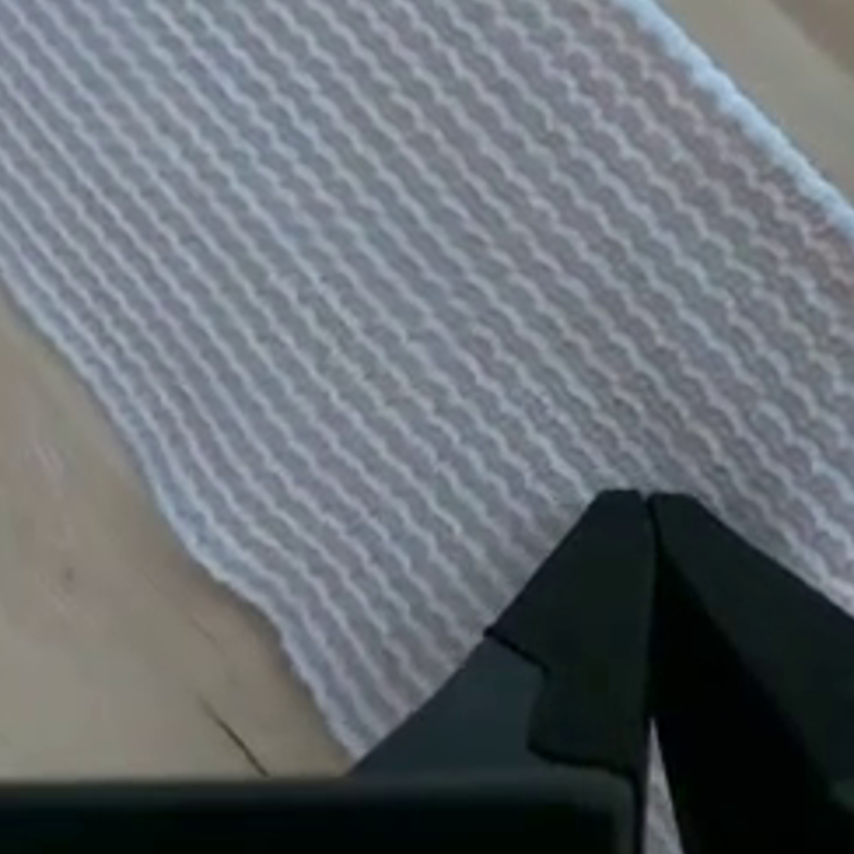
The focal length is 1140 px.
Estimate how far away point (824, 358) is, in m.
0.10
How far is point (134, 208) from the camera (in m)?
0.13
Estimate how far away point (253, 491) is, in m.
0.12
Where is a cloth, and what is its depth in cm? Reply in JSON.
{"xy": [442, 274], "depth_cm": 11.7}
